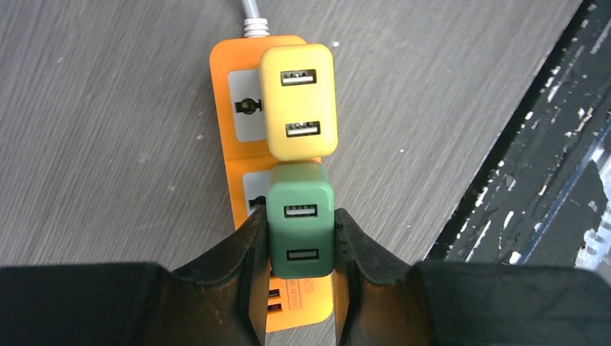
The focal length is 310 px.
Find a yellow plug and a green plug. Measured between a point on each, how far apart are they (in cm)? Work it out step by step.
Yellow plug: pixel (295, 66), depth ≈ 10.5 cm
Green plug: pixel (300, 194), depth ≈ 11.4 cm
Difference across the image ≈ 4.4 cm
Depth difference = 11.4 - 10.5 = 0.9 cm
Straight-line distance = sqrt(difference across the image^2 + depth difference^2) = sqrt(4.4^2 + 0.9^2) = 4.5 cm
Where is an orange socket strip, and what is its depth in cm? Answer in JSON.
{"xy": [300, 305], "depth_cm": 17.3}
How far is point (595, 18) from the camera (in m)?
0.20
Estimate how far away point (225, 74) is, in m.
0.14
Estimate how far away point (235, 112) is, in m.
0.15
